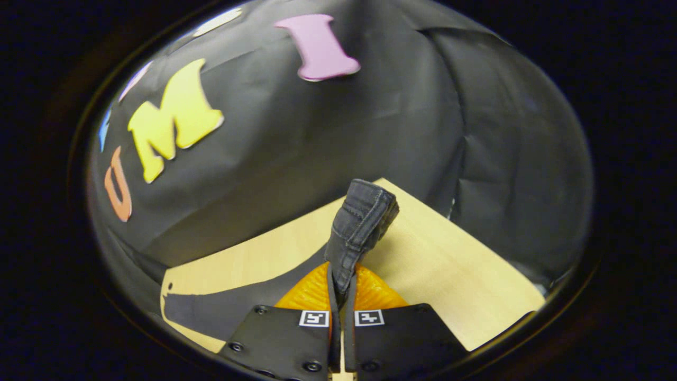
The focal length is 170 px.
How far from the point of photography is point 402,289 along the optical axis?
212mm

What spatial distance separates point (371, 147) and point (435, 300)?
0.461 m

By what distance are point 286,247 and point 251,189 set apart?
0.197 m

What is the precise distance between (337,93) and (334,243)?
0.411 m

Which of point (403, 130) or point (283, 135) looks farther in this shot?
point (403, 130)

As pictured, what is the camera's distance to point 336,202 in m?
0.511

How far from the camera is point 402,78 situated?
38.2cm

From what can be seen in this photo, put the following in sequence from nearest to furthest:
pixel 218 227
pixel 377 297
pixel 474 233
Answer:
pixel 377 297 < pixel 218 227 < pixel 474 233

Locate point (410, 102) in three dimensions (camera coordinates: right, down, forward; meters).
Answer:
(0.226, -0.337, 0.437)

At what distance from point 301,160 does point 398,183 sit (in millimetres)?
342

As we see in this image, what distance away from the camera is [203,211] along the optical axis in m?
0.384

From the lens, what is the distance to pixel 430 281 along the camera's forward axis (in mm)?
204

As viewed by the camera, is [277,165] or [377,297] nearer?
[377,297]

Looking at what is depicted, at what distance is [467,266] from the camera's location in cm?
19.3

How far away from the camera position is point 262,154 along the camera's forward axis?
37.6cm

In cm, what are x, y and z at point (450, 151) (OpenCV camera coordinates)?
(43.5, -19.2, 54.3)

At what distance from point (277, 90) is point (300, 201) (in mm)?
349

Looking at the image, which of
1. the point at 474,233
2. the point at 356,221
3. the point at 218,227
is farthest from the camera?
the point at 474,233

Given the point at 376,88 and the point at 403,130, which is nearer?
the point at 376,88

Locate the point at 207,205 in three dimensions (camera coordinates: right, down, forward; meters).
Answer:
(-0.381, 0.033, 0.379)

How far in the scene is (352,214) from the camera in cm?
12.7

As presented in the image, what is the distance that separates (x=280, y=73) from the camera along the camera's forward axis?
0.941ft

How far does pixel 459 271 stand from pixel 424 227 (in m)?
0.135
